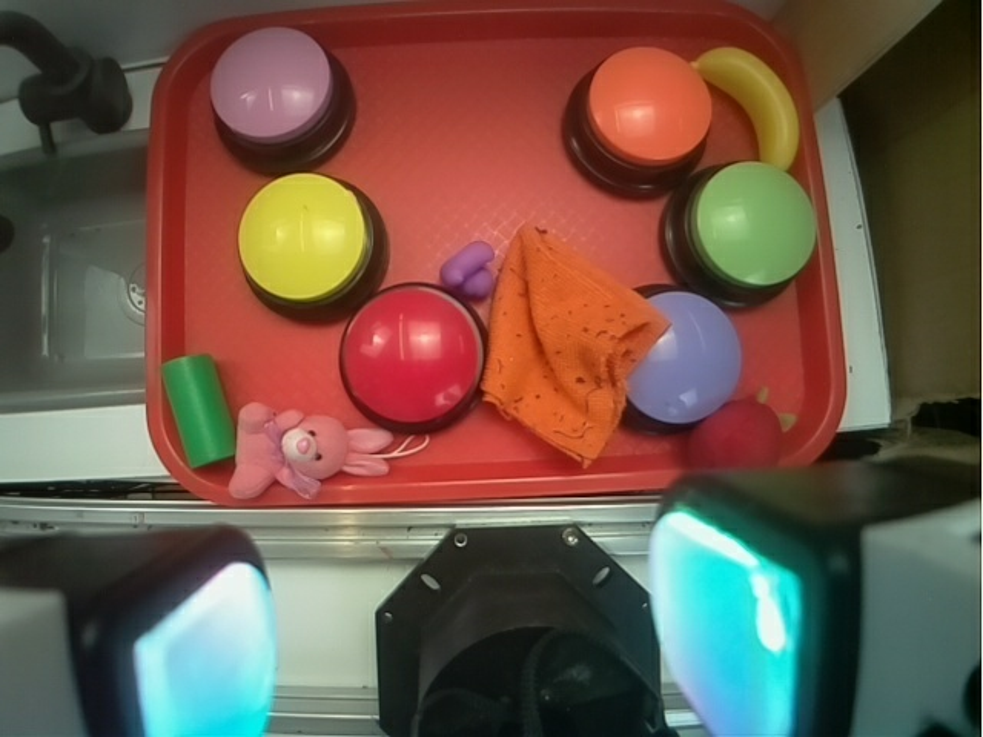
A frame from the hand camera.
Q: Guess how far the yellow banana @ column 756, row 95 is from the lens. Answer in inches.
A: Somewhere near 11.1 in.
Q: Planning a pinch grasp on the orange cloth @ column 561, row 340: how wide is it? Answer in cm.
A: Somewhere near 8.4 cm.
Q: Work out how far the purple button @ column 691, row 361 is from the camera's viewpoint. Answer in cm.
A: It's about 26.1 cm away.
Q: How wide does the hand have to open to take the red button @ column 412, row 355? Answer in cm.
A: About 7.8 cm.
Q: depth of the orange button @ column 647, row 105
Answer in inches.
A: Around 10.5 in.
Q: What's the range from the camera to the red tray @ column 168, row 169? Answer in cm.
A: Roughly 29.5 cm.
